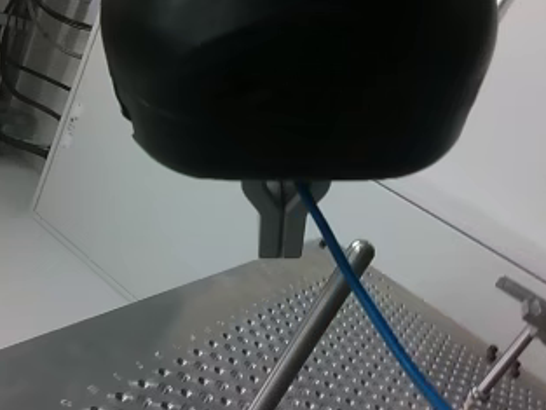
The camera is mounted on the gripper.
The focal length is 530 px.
The upright post @ (306, 335) or the spot at (293, 70), farther from camera?
the upright post @ (306, 335)
Which of the spot at (133, 391) or the spot at (46, 112) is the shorter distance from the camera?
the spot at (133, 391)
How far into the scene is the spot at (449, 218), counting from the camera? A rough figure will do.
~112 cm
Does the spot at (470, 365) or the spot at (503, 102) sit farther from the camera?
the spot at (503, 102)
How far away does the spot at (150, 35) sit from the point where this was shot? A rough figure will do.
~8 cm
